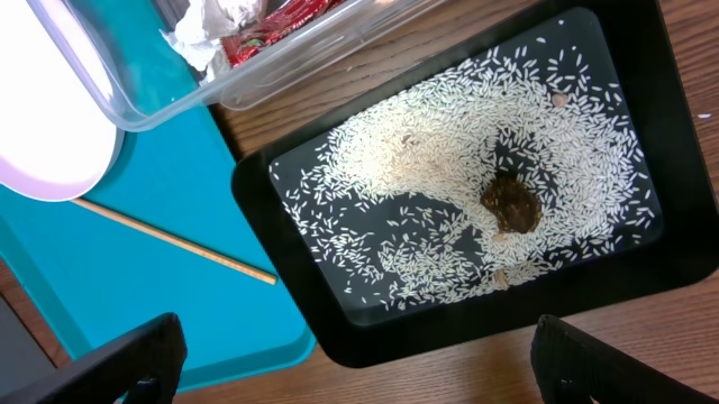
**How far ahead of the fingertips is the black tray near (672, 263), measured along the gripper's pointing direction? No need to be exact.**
About 13 centimetres

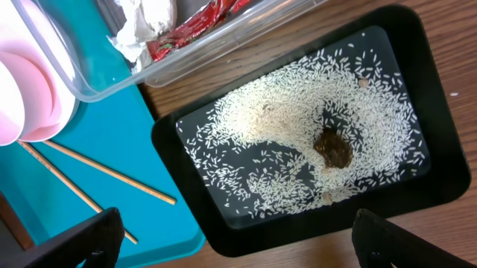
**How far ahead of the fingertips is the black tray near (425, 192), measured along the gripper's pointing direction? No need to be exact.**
About 13 centimetres

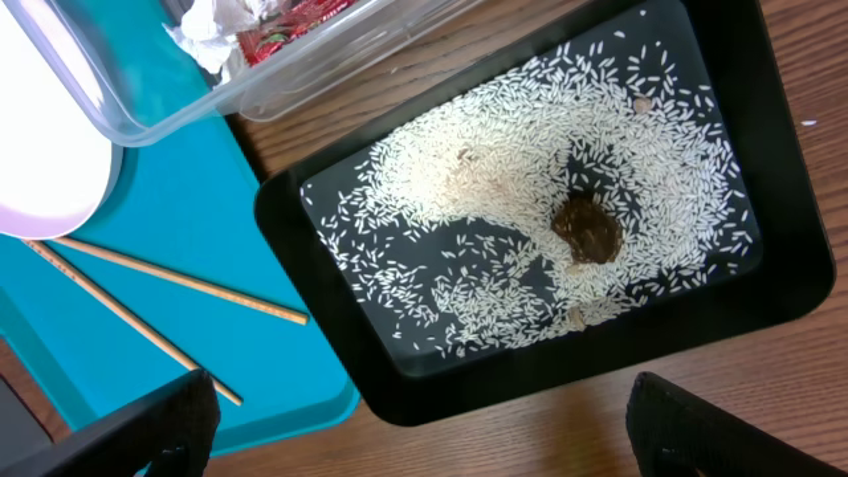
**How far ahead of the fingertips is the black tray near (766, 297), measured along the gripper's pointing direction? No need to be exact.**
About 14 centimetres

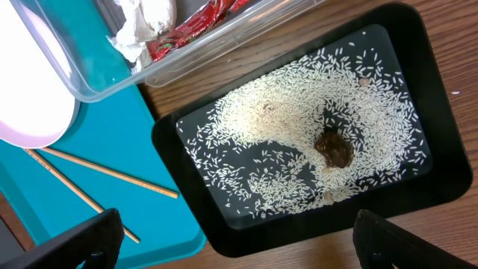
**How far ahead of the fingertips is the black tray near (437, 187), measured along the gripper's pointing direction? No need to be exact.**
About 13 centimetres

